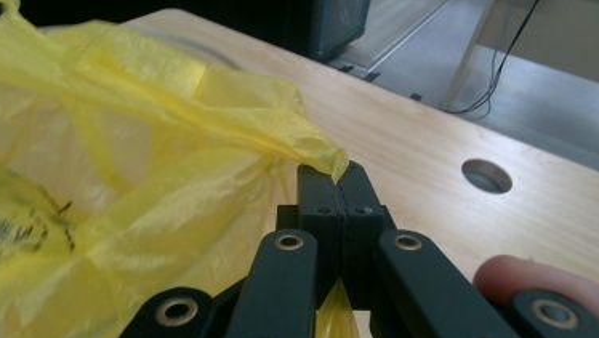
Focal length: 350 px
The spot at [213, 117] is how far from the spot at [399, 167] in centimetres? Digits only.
25.3

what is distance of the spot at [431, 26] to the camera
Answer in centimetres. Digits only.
232.8

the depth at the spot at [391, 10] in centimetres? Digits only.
247.5

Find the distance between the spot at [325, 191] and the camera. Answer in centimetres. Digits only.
9.3

